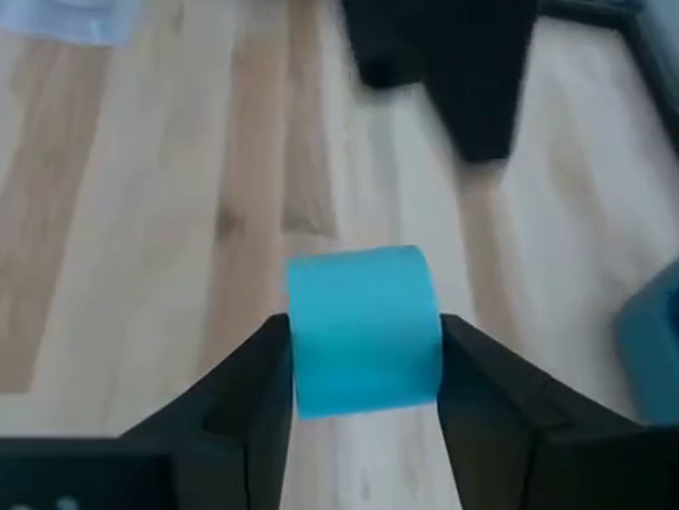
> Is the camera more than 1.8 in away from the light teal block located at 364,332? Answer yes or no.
yes
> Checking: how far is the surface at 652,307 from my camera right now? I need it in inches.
12.5 in
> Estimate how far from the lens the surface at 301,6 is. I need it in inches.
18.1 in
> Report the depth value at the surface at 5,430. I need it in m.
0.242 m
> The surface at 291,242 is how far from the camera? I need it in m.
0.335 m
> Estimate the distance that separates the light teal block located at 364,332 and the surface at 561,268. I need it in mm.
323 mm
